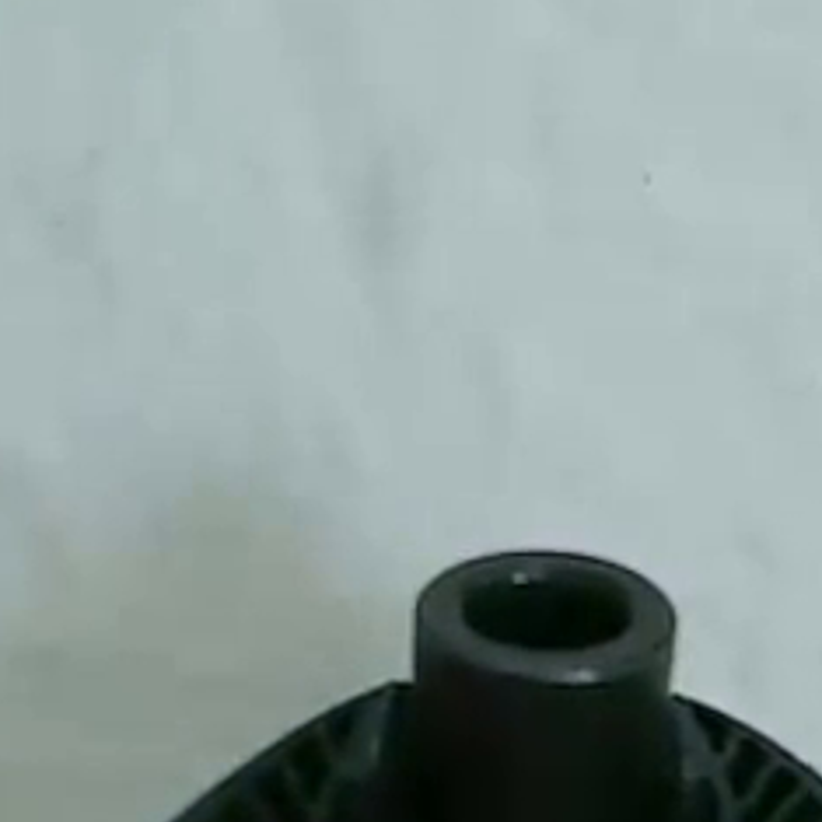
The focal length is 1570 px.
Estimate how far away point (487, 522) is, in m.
0.159
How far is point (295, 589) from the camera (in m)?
0.157
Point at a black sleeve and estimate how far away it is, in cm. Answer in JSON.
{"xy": [533, 802], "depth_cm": 11.6}
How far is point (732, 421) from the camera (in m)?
0.163
